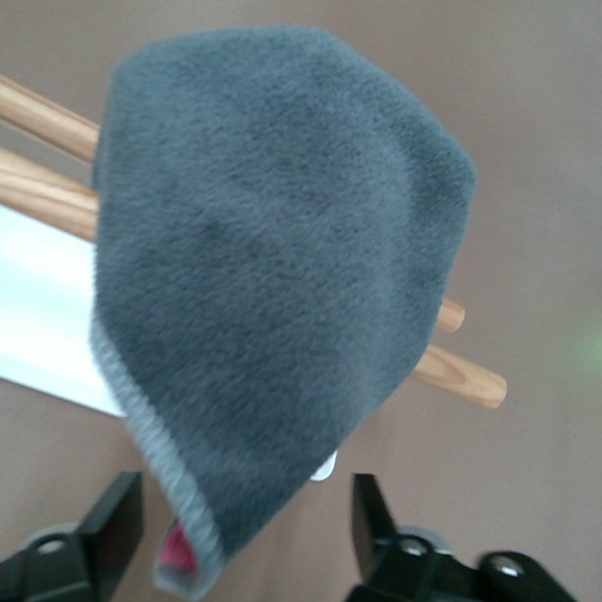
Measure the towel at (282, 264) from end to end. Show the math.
Actual size ~ 12.4 cm
Edges: (278, 509), (286, 25)
Size in pixels = sqrt((286 - 278)**2 + (509 - 25)**2) = 484 px
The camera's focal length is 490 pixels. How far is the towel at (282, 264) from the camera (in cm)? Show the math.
Depth = focal length * actual size / size in pixels = 490 * 12.4 / 484 = 12.6 cm
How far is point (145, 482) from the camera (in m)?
0.24
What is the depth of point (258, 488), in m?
0.10
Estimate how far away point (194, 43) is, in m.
0.13
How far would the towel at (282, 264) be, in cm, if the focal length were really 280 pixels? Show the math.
Depth = focal length * actual size / size in pixels = 280 * 12.4 / 484 = 7.2 cm
